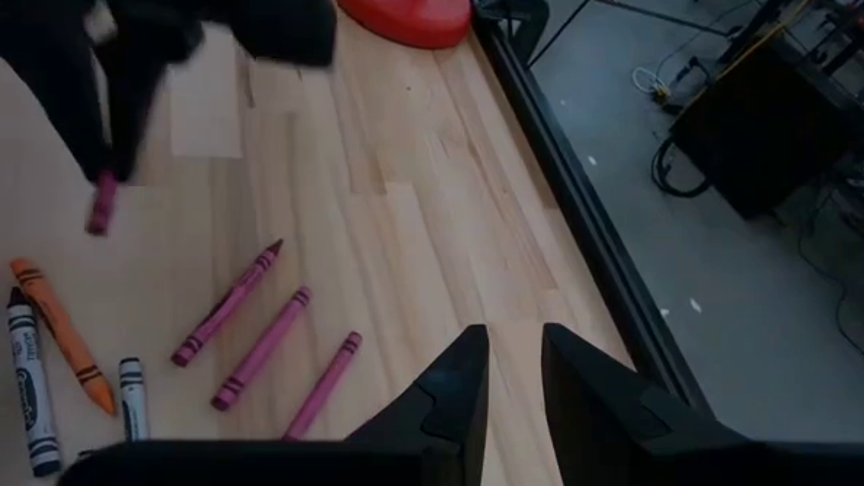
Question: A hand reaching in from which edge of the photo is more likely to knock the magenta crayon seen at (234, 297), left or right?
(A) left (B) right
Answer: A

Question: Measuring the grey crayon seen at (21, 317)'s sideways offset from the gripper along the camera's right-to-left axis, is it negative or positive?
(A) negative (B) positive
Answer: B

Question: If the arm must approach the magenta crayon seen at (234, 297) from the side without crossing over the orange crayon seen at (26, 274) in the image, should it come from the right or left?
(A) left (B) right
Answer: B

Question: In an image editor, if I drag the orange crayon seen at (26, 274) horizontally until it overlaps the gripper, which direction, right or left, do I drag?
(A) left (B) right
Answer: B

